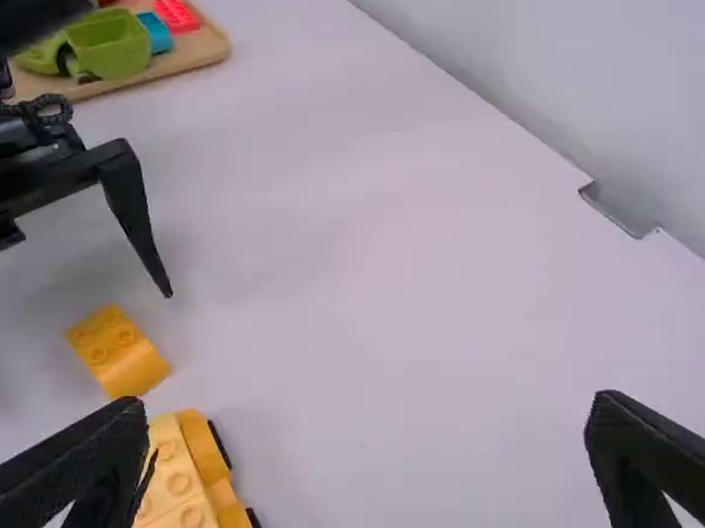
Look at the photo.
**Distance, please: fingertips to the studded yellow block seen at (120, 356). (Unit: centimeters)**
20.6 centimetres

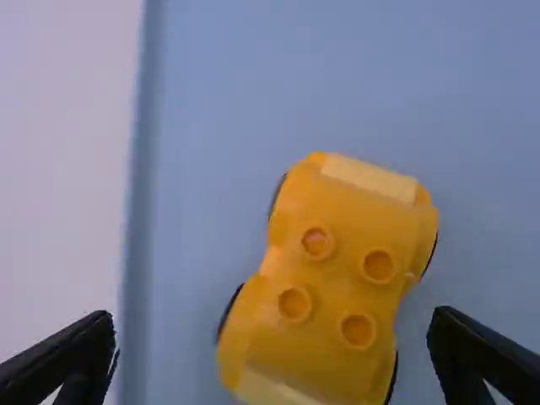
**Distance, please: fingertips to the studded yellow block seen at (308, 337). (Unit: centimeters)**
1.1 centimetres

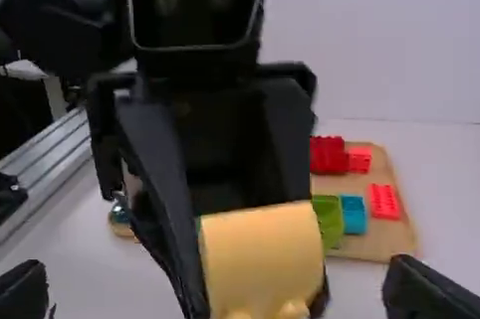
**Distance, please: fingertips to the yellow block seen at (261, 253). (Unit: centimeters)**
1.4 centimetres

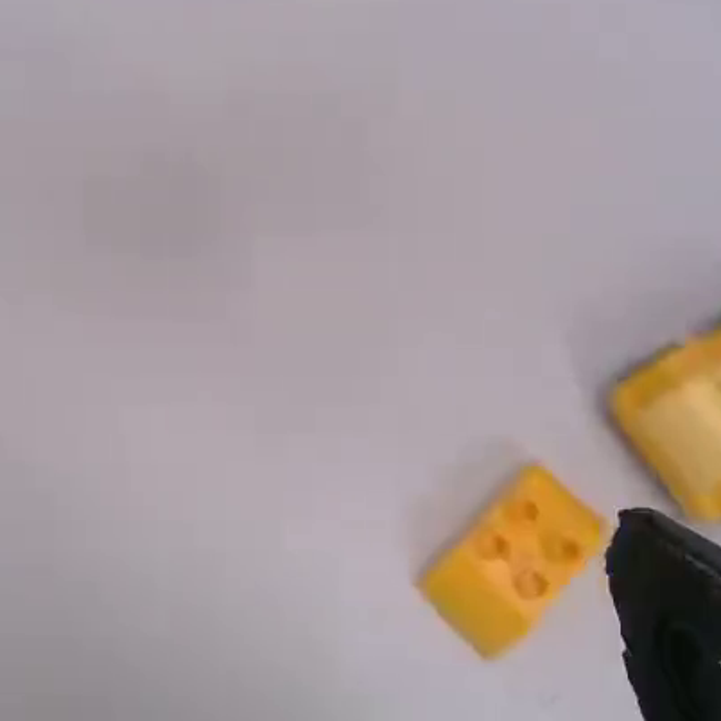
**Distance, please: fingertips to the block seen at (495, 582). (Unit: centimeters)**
15.6 centimetres

